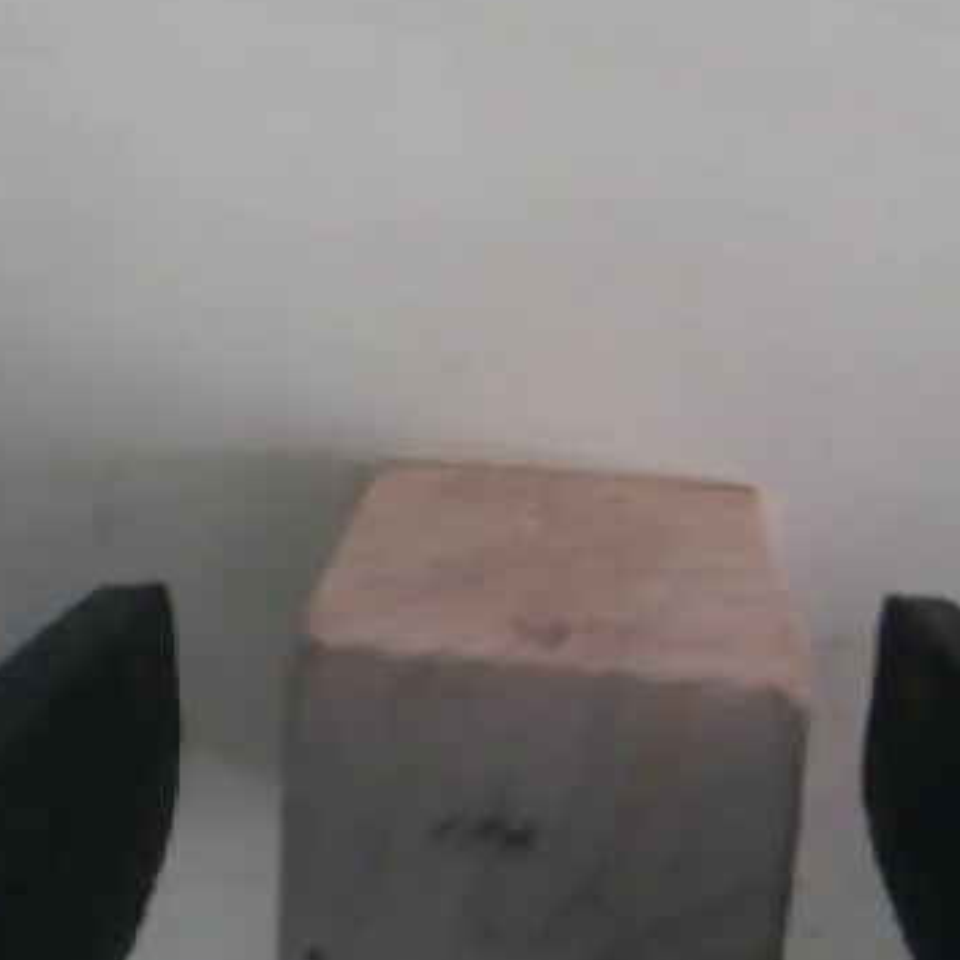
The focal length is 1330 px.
Question: How far away from the viewer does the large cube at 547,732 sit?
Answer: 99 millimeters

